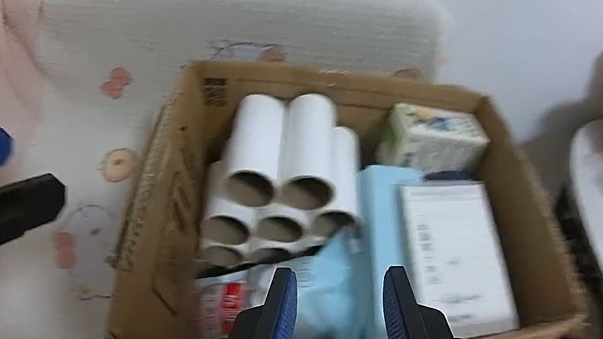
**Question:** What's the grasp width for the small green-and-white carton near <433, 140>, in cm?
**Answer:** 5.9 centimetres

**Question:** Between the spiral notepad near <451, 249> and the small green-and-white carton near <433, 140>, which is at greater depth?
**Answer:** The small green-and-white carton

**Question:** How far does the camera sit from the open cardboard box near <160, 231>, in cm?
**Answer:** 22.5 centimetres

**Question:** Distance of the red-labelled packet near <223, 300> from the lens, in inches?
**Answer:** 10.3 inches

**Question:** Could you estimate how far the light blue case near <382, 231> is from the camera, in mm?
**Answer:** 292 millimetres

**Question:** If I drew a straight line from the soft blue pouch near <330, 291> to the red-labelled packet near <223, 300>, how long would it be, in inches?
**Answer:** 3.2 inches

